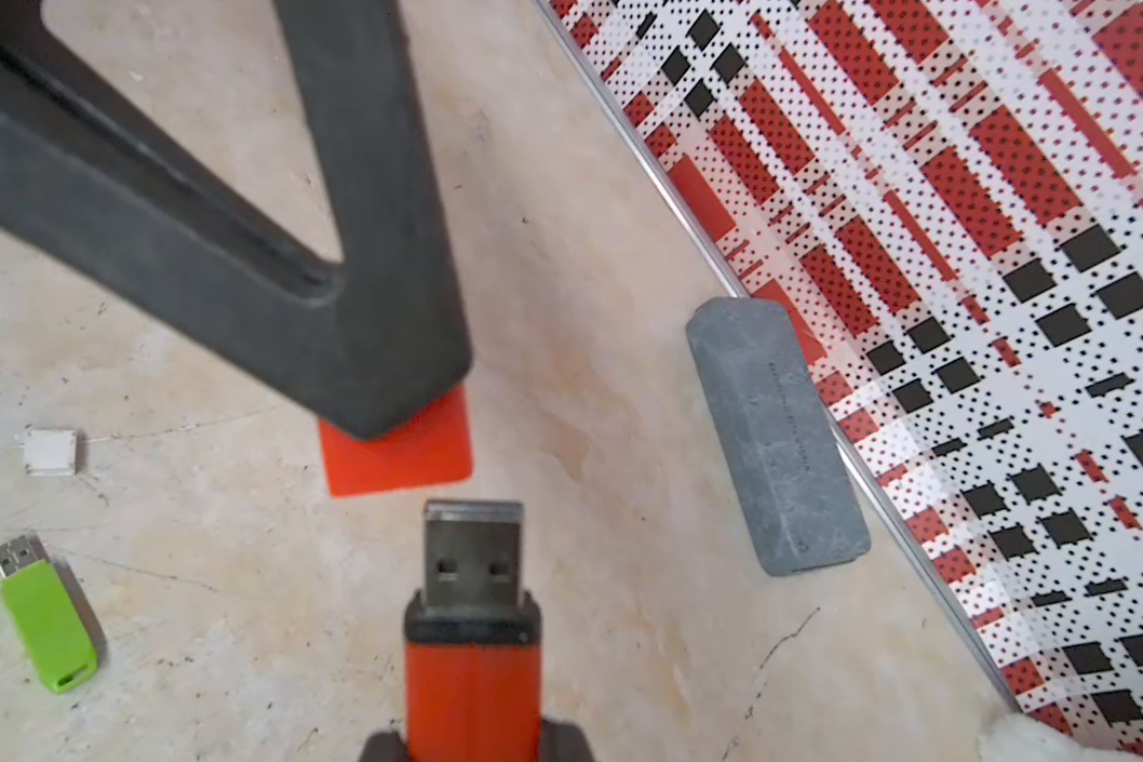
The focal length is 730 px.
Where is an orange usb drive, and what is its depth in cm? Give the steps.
Position in the image: (471, 623)
Edge pixels: (407, 703), (540, 703)
Apparent span = 540 - 407 = 133 px
Real span ≈ 1.6 cm
Depth = focal length · real span / apparent span = 730 · 1.6 / 133 = 8.8 cm
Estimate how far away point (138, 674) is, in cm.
27.7
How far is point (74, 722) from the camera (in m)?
0.26
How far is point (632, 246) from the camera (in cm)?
50.2
